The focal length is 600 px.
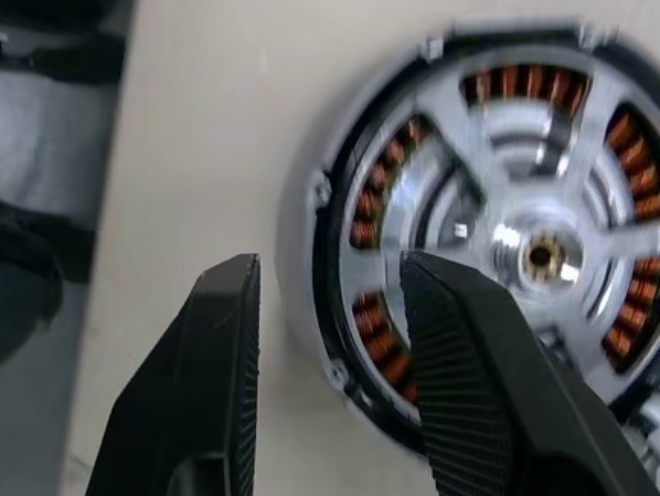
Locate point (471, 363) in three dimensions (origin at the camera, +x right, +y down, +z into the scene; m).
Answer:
(0.016, 0.013, 0.073)

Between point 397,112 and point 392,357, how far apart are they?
0.170 feet

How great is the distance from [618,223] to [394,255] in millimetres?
53

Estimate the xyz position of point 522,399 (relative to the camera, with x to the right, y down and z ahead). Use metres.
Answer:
(0.020, 0.016, 0.066)

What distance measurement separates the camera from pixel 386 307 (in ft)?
0.43

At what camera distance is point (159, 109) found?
131 millimetres

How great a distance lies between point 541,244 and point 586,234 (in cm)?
1.0

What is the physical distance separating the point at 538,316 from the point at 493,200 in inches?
1.09

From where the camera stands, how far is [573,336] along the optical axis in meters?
0.14

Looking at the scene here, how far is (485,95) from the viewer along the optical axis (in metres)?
0.14

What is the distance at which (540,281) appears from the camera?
0.449 ft

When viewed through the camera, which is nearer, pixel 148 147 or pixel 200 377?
pixel 200 377

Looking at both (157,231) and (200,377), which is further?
(157,231)

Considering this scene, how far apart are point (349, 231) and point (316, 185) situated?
12mm

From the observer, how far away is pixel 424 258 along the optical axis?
0.319ft

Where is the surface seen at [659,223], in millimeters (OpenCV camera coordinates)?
(74, -6, 144)

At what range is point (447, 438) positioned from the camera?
0.08 meters

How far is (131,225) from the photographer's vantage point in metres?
0.13

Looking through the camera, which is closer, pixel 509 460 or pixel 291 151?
pixel 509 460

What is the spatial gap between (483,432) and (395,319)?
0.197 feet

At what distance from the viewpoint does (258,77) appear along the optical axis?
0.13 metres
